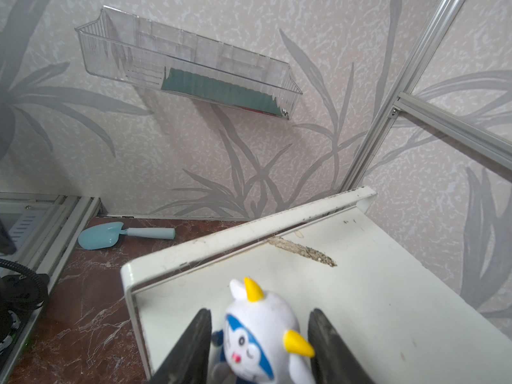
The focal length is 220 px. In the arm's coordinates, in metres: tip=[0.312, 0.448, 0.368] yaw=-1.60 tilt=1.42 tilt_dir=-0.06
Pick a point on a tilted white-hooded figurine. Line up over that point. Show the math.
Tilted white-hooded figurine: pixel (264, 333)
Where the gripper would land: (254, 317)
Offset right in the image ~ -0.002 m
Offset up in the image ~ -0.015 m
Image right, in the arm's axes = (cos(yaw), sin(yaw)) = (cos(-1.60), sin(-1.60)) = (-0.029, -1.000)
Image up, in the arm's axes = (-sin(yaw), cos(yaw)) = (1.000, -0.029)
Move = offset right * image right + offset up * image up = -0.002 * (-0.029, -1.000) + (-0.015) * (1.000, -0.029) = (-0.015, 0.002) m
Goal = tip + move = (0.312, 0.448) + (-0.015, 0.002) = (0.297, 0.450) m
Length of the move = sqrt((-0.015)**2 + 0.002**2) = 0.015 m
Lined up before moving (within 0.02 m)? 0.015 < 0.02, so yes
